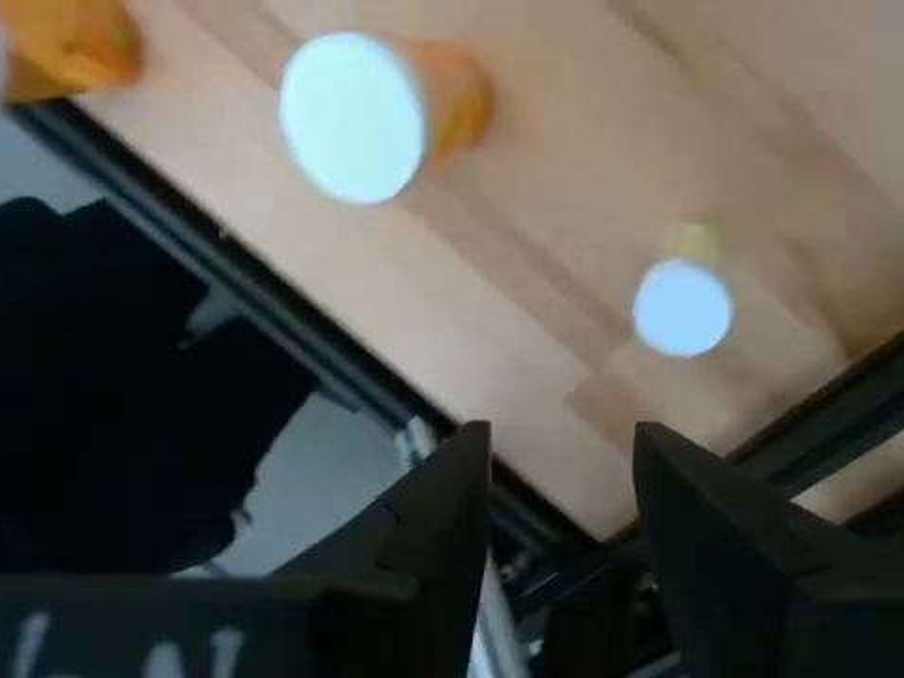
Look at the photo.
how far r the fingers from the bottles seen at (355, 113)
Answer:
~10.7 cm.
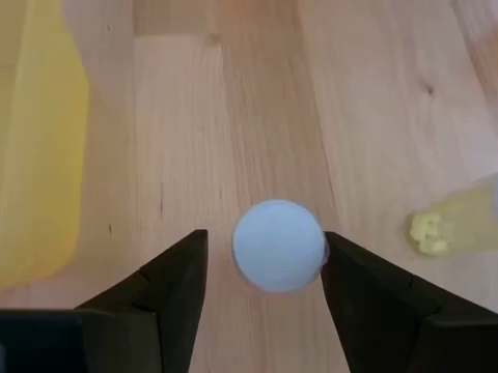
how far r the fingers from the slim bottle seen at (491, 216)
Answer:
~7.4 cm.
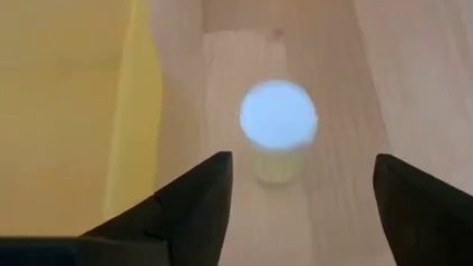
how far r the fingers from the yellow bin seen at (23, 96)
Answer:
~16.7 cm.
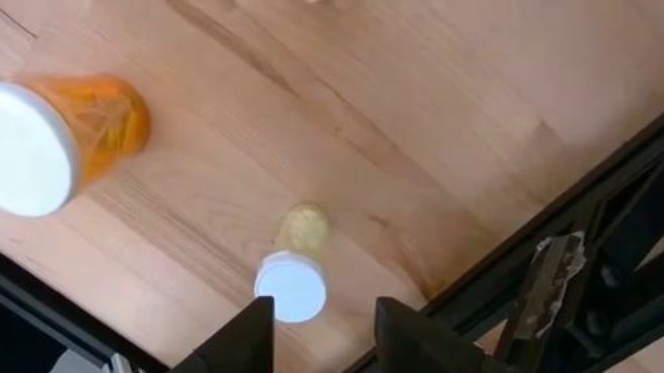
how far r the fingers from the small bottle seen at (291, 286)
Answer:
~4.2 cm.
